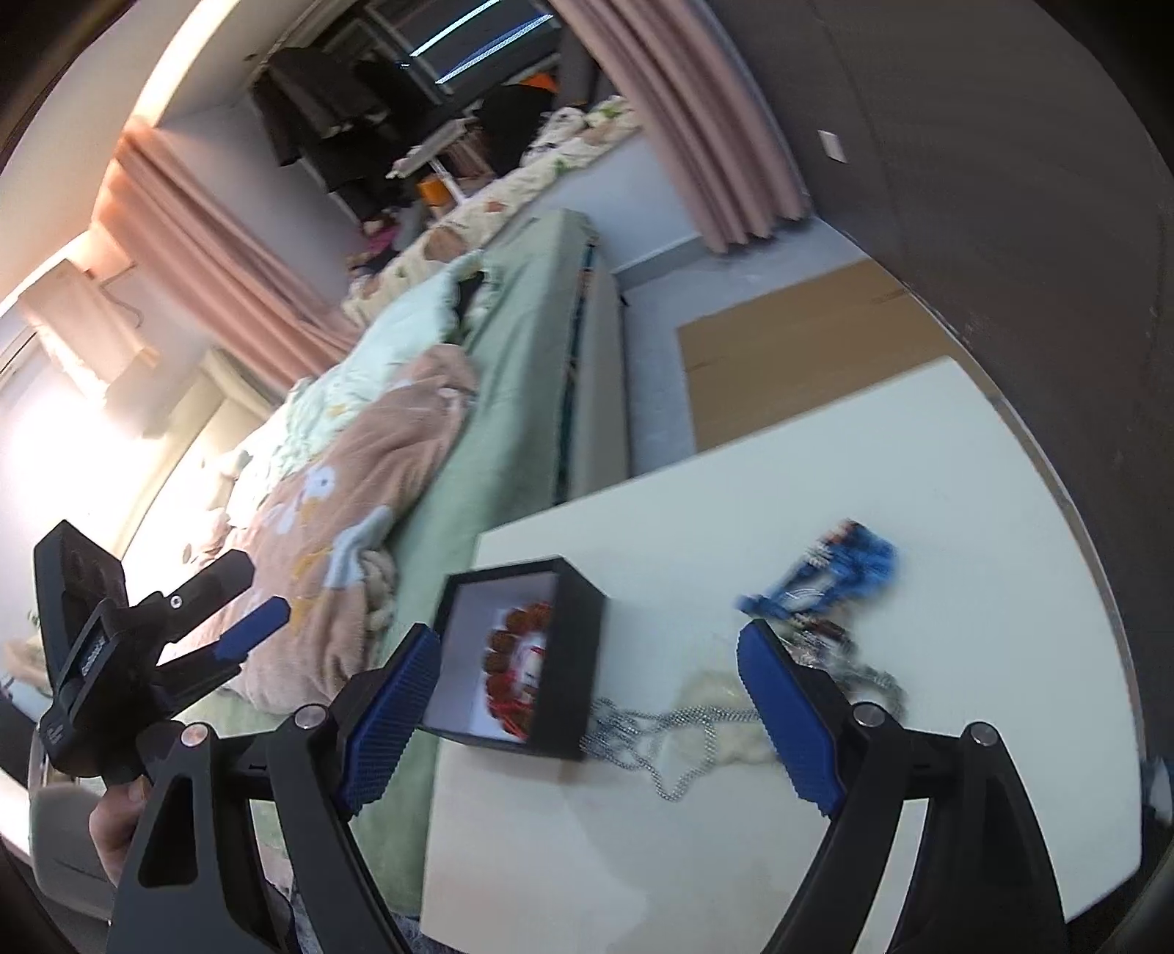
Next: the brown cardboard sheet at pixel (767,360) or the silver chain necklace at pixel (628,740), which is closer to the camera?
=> the silver chain necklace
